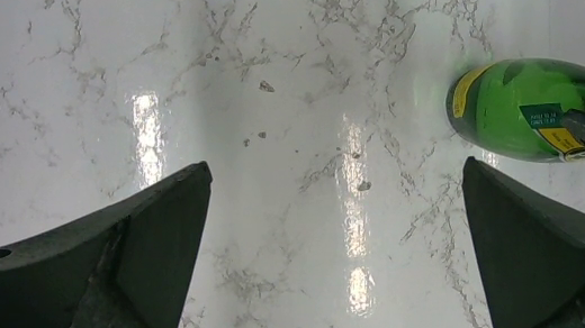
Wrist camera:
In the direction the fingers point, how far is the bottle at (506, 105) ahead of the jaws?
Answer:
10.2cm.
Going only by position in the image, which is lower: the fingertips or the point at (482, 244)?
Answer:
The point at (482, 244).
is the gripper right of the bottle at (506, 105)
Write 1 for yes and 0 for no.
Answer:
0
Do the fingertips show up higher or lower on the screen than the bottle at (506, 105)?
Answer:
Lower.
